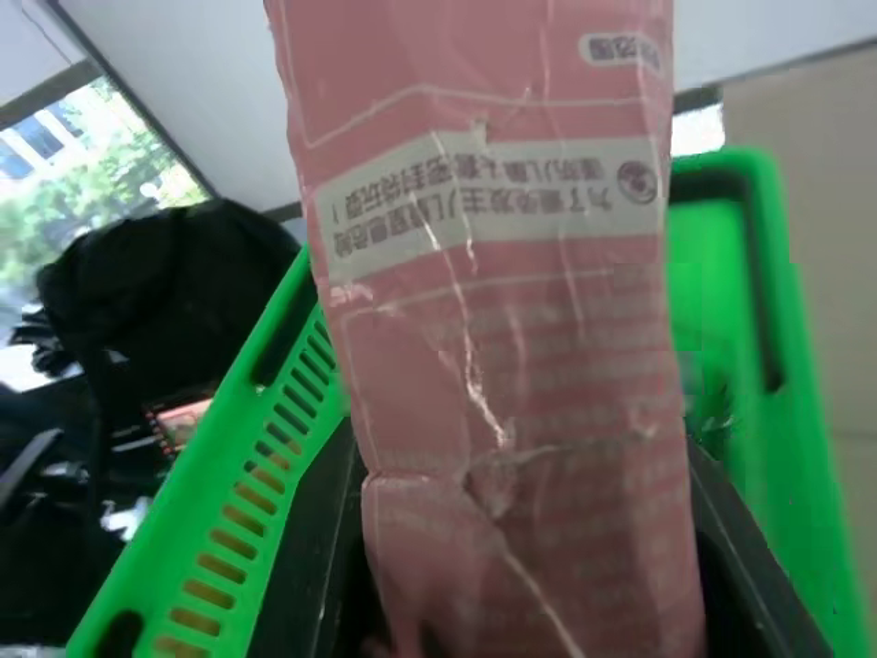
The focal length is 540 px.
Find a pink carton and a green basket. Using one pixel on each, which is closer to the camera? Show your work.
Pink carton: at (480, 143), depth ≈ 5.8 cm
Green basket: at (193, 572), depth ≈ 27.8 cm
Comparison: 5.8 < 27.8
Closer to the camera: pink carton
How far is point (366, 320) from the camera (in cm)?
6.2
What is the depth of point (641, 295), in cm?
6.2
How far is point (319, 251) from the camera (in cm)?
6.6
